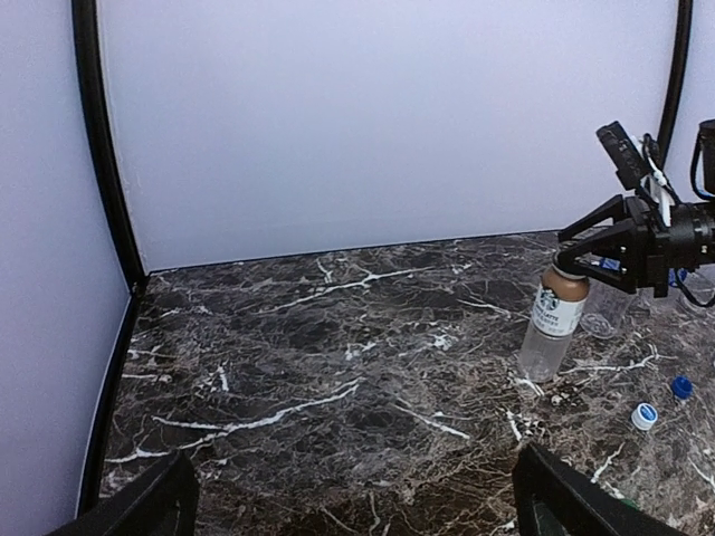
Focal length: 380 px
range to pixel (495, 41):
53.7 cm
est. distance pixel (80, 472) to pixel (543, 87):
91.3 cm
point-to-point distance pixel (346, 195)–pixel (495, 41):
37.5 cm
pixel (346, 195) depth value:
63.4 cm
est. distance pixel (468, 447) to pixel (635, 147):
30.8 cm
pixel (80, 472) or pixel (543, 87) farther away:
pixel (543, 87)
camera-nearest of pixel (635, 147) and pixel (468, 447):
pixel (635, 147)
